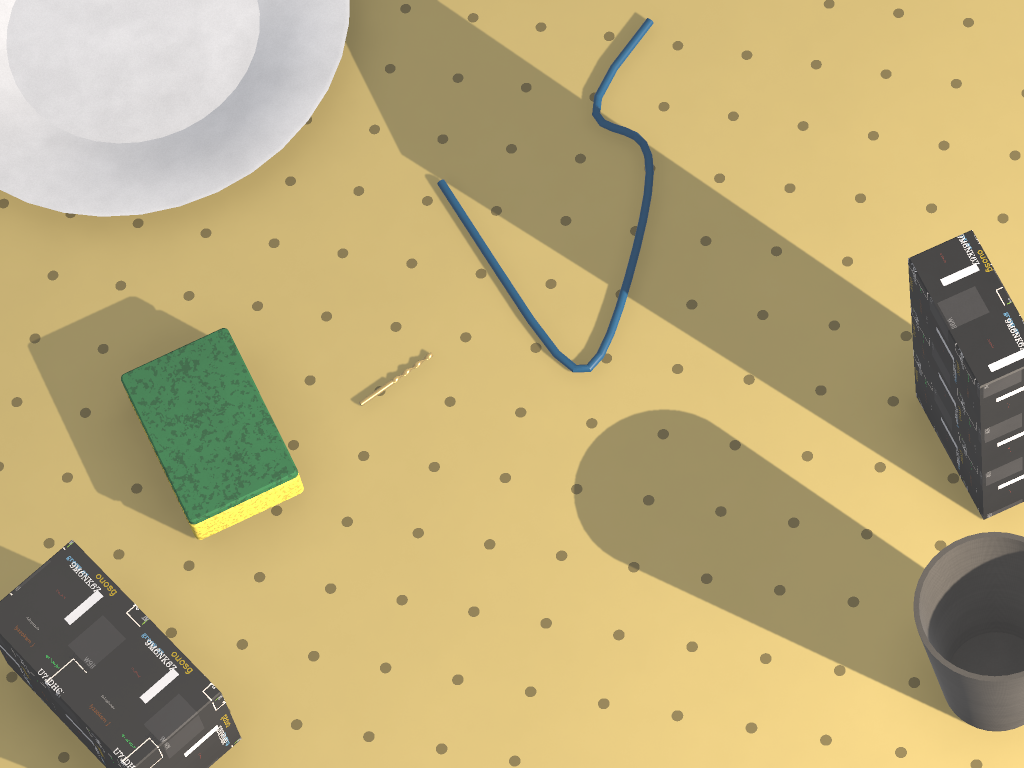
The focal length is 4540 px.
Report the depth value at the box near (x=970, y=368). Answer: Depth: 2.40 metres.
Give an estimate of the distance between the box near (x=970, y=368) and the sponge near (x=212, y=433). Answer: roughly 0.46 metres
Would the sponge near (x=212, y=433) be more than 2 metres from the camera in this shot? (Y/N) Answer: Y
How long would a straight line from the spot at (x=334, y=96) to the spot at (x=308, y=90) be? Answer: Around 0.02 metres.
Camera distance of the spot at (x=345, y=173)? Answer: It's 2.69 metres away.
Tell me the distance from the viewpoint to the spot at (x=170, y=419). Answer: Its depth is about 2.60 metres.
